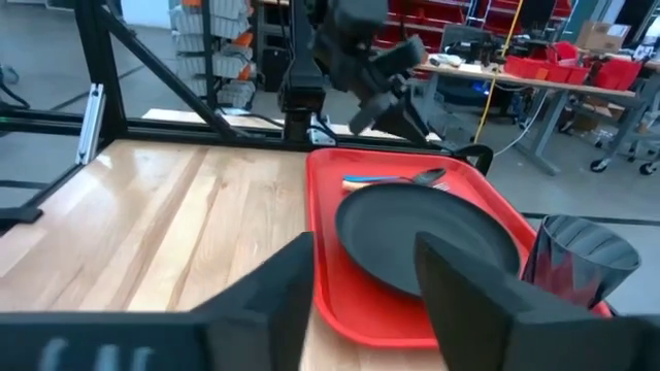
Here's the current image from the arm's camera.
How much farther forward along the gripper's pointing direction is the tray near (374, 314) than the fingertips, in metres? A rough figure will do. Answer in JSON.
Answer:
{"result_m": 0.19}
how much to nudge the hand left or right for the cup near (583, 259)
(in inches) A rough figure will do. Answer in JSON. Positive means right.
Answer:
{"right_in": 9}
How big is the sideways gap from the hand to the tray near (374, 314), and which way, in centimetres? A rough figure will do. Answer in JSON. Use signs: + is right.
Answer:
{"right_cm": 4}
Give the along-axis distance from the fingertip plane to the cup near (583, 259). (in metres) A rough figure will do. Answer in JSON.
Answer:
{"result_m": 0.17}
